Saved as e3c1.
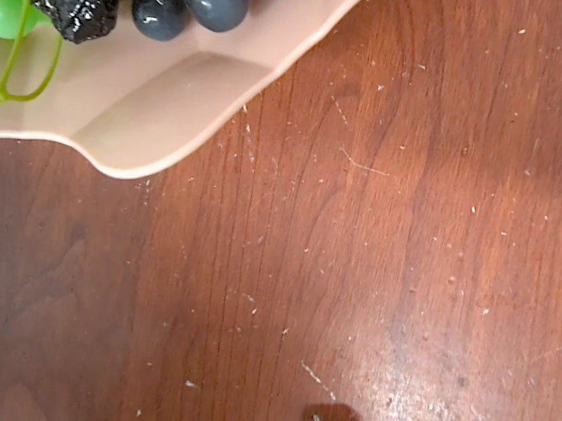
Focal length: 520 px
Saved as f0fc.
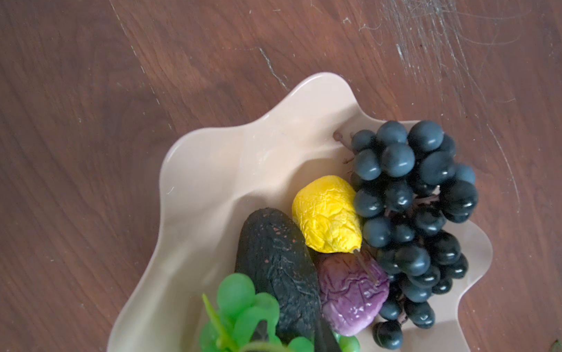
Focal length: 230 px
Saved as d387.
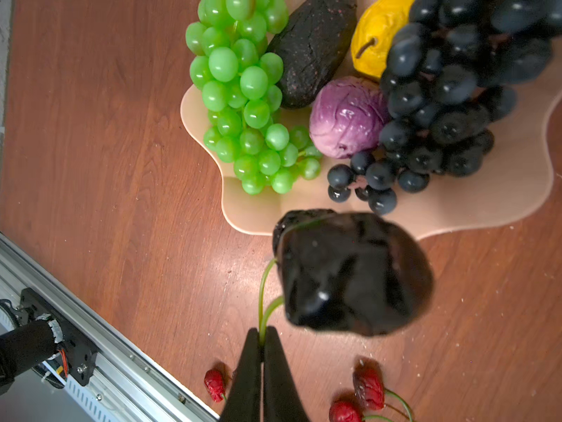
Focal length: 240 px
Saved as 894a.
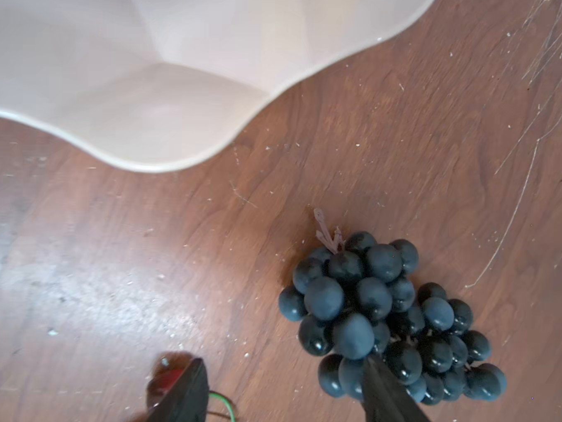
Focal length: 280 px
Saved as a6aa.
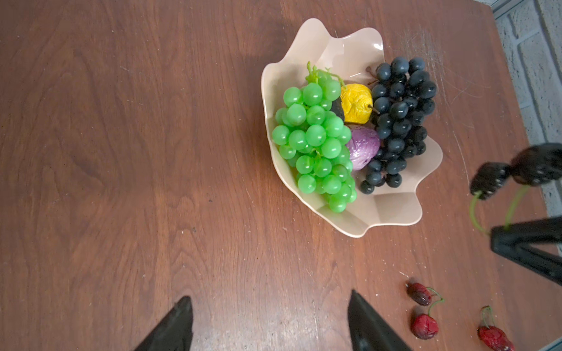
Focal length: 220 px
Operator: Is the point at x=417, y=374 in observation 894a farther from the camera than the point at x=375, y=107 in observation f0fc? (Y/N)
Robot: N
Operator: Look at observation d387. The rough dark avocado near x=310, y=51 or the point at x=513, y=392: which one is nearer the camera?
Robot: the rough dark avocado near x=310, y=51
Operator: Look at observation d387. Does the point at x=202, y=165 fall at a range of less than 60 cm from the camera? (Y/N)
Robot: Y
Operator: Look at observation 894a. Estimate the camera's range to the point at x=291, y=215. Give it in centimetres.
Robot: ~16.5 cm
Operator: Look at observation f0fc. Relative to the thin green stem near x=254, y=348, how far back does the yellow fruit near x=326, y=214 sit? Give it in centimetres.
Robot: ~8.3 cm
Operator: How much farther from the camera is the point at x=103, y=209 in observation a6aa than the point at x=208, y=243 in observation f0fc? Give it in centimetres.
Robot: 4.6 cm
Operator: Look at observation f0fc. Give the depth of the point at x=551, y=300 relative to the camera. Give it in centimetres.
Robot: ~29.4 cm
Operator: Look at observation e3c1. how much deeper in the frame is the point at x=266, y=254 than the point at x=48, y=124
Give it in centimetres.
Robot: ~3.5 cm
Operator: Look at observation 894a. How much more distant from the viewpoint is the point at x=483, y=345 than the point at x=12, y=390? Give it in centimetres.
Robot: ~4.0 cm
